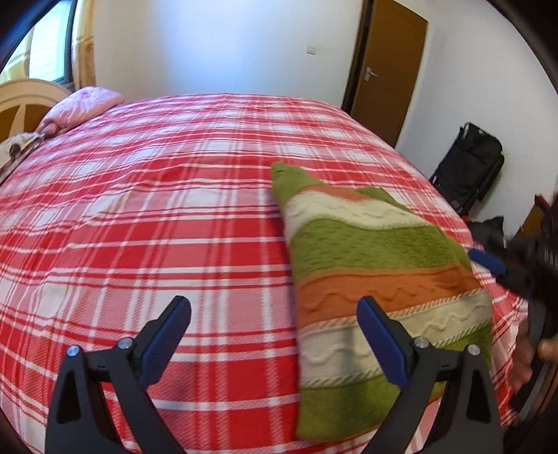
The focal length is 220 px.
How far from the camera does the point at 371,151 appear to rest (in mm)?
517

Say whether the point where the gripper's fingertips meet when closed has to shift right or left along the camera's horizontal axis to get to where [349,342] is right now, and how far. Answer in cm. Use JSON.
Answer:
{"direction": "right", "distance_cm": 5.3}

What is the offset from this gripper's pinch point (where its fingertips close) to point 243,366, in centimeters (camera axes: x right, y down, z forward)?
(-2.3, 6.7, 1.5)

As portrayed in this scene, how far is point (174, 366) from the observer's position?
5.28 inches

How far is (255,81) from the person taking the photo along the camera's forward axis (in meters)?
1.68

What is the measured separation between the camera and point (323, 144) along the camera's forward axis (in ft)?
1.62

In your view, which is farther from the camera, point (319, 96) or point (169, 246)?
point (319, 96)

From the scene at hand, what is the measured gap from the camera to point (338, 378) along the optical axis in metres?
0.12

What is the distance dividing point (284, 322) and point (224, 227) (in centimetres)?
13.2

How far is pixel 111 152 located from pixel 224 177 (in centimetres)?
36.2

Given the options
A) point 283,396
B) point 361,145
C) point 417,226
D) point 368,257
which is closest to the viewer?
point 283,396

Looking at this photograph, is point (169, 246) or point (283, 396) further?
point (169, 246)

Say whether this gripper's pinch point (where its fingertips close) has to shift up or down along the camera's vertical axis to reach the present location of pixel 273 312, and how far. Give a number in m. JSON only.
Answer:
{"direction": "down", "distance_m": 0.032}

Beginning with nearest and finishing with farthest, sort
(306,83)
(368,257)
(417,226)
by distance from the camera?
(368,257), (417,226), (306,83)

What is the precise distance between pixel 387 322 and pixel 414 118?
9.602 feet

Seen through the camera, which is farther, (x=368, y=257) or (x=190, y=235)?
(x=190, y=235)

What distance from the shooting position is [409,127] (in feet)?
6.70

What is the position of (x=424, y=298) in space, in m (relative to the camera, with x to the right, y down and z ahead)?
(0.139, 0.055, 0.153)

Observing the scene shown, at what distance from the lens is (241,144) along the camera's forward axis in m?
0.42

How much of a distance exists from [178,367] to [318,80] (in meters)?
2.41

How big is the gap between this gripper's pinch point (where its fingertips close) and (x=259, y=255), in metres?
0.10

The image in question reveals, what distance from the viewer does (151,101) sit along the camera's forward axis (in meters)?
0.88

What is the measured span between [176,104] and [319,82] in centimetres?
167.3

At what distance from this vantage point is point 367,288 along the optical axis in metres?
0.15

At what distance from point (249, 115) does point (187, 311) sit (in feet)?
2.25

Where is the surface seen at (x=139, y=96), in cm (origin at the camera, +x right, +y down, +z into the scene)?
(-136.0, -143.3, 149.6)

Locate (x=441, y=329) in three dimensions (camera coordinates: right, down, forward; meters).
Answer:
(0.153, 0.083, 0.135)
